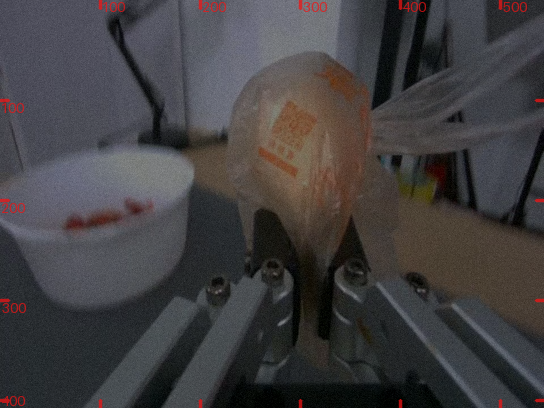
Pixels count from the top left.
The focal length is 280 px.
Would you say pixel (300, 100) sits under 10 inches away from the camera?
Yes

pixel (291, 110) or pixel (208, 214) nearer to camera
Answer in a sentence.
Between pixel (291, 110) and pixel (208, 214), the one closer to the camera is pixel (291, 110).

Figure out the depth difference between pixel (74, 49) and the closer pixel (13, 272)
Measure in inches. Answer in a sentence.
Pixel (74, 49) is farther from the camera than pixel (13, 272) by 21.3 inches.

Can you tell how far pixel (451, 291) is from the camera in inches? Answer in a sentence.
The z-distance from the camera to pixel (451, 291) is 15.2 inches.

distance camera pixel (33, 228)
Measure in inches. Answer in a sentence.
The z-distance from the camera to pixel (33, 228) is 14.0 inches.

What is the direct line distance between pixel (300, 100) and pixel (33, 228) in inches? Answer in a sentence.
Measured in 3D, the distance from pixel (300, 100) to pixel (33, 228) is 16.1 inches.

